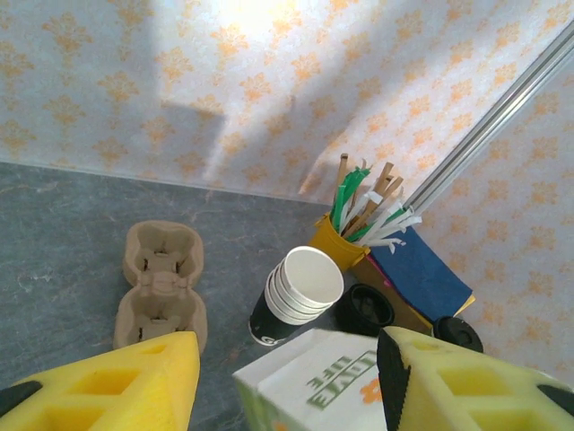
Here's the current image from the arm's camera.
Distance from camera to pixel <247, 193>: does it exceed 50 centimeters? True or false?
True.

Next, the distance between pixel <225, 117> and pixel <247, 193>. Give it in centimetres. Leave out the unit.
19.1

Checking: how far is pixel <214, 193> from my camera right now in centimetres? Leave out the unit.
72.4

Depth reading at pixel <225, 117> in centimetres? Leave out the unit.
64.7

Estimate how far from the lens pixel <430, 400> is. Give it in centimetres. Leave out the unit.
6.0

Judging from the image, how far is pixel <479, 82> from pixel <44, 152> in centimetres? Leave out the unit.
85.9

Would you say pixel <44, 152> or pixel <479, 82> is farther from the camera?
pixel <479, 82>

